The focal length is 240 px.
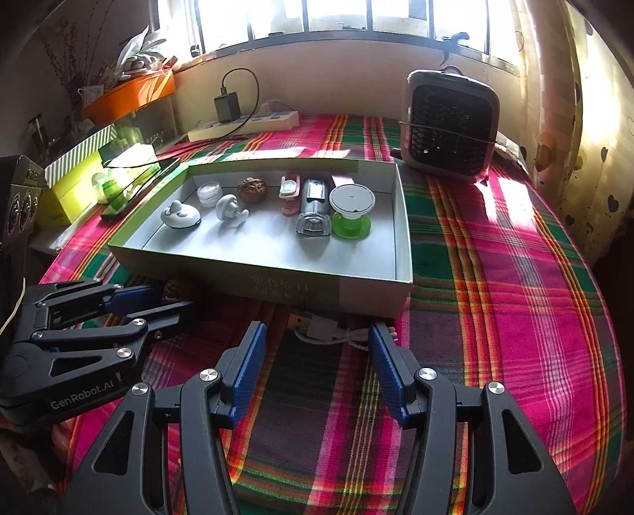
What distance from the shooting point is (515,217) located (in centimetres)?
20.8

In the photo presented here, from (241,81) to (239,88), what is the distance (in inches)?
0.75

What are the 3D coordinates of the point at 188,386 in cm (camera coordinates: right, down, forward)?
(-4.2, 4.1, 6.7)

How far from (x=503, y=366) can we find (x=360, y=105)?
21.81 inches

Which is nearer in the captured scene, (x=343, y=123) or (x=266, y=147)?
(x=266, y=147)

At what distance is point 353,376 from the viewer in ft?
0.40

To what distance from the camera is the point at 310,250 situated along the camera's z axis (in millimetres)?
185

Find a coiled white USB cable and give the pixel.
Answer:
(325, 331)

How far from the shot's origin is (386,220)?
0.664ft

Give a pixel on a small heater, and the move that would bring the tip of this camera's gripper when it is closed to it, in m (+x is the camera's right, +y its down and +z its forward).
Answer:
(448, 123), offset (0.145, -0.192, 0.075)

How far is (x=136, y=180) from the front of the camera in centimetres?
33.4

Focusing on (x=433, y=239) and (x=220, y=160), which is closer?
(x=433, y=239)

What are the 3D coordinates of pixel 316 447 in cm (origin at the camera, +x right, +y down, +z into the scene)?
(0.1, 8.9, 9.6)

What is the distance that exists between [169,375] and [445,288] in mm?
194

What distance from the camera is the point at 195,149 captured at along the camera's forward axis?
41.0cm

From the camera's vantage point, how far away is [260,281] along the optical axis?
137 millimetres

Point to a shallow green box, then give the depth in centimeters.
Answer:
[341, 293], 13.0 centimeters

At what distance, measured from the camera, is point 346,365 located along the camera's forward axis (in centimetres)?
12.6

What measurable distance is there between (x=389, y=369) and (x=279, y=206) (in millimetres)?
184

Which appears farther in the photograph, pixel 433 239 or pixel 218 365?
pixel 433 239
